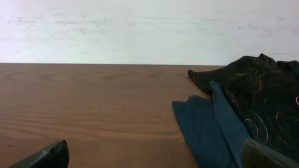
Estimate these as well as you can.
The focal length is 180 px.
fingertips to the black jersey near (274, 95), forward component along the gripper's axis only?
Around 22.8 centimetres forward.
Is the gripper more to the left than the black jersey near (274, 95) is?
yes
